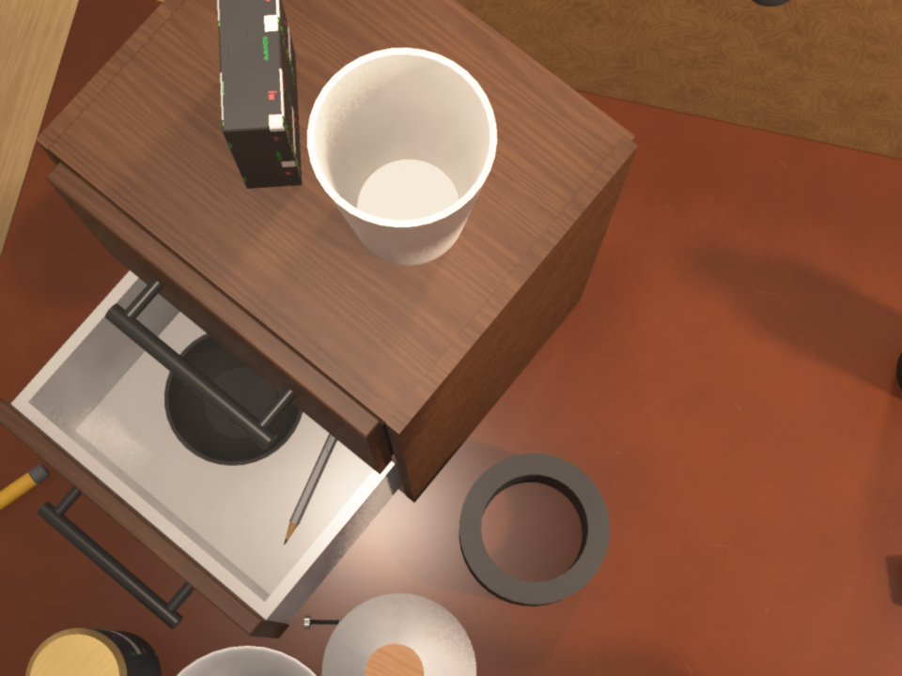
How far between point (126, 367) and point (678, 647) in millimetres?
457

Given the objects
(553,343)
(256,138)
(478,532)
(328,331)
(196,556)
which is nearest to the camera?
(256,138)

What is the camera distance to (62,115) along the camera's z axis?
0.769 m

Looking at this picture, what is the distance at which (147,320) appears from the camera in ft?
3.408

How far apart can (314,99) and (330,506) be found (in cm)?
38.0

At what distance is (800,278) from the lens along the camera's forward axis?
110.5cm

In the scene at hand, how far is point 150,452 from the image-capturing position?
1063 millimetres

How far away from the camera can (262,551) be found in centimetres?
104.8

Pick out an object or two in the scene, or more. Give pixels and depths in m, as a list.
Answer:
- pencil (311, 485): 1.051 m
- bolt (318, 622): 1.042 m

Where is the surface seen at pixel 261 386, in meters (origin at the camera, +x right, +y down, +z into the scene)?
(-0.141, 0.036, 1.070)

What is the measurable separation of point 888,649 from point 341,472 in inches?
16.55

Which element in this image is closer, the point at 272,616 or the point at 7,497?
the point at 272,616

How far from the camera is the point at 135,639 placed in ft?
3.313

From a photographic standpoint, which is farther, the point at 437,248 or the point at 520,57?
the point at 520,57

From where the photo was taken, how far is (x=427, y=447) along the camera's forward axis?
0.889m

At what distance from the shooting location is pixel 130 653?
95.3cm

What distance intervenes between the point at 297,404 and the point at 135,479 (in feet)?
0.773

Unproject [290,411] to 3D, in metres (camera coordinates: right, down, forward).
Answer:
(-0.118, 0.054, 1.053)
